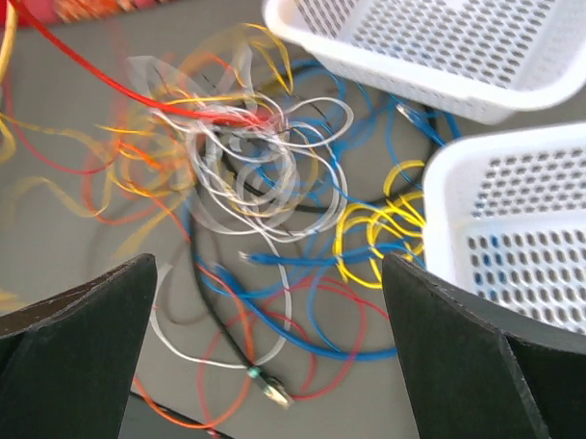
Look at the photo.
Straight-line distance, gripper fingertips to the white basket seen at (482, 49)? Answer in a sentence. Right now, the white basket seen at (482, 49) is 0.359 meters from the gripper tips.
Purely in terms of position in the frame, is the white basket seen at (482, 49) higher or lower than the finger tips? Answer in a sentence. In the frame, the white basket seen at (482, 49) appears higher than the finger tips.
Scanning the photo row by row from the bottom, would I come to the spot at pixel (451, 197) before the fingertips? No.
